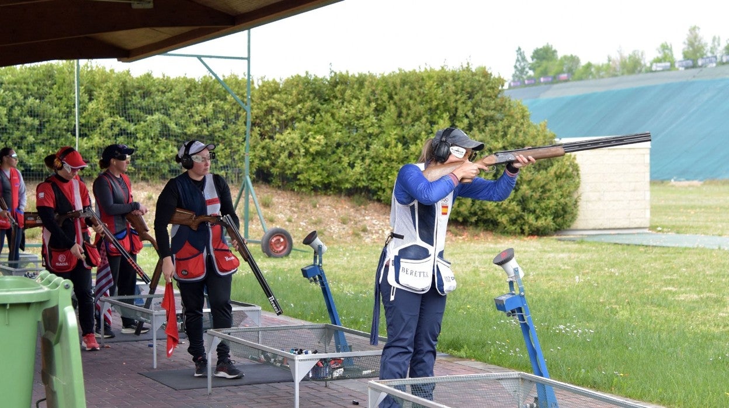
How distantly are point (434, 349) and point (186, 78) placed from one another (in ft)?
63.2

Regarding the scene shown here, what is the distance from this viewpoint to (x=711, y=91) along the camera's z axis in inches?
2265

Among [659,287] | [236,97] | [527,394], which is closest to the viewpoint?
[527,394]

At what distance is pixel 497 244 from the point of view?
20469 mm

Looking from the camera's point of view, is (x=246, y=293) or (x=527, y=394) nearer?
(x=527, y=394)

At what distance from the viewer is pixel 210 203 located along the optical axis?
702 centimetres

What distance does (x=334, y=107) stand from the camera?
937 inches

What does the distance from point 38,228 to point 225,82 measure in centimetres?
666

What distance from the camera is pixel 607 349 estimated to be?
8.00 metres

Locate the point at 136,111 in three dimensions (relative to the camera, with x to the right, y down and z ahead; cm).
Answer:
(-613, -249, 2264)

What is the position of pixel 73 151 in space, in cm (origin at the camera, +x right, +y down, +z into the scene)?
(-284, -52, 823)

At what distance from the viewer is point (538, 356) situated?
17.1ft

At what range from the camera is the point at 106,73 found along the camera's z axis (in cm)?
2259

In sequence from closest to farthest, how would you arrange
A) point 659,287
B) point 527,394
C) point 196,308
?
1. point 527,394
2. point 196,308
3. point 659,287

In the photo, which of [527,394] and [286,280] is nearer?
[527,394]

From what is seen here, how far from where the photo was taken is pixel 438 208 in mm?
5191

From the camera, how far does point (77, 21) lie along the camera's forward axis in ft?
29.6

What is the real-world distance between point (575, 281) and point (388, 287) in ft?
28.6

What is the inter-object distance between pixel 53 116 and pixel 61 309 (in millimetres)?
19723

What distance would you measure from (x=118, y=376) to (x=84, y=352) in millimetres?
1271

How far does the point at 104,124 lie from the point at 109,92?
0.95 m

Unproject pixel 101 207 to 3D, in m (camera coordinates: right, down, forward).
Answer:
(-2.76, 0.03, 8.83)

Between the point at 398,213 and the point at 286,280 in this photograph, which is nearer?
the point at 398,213
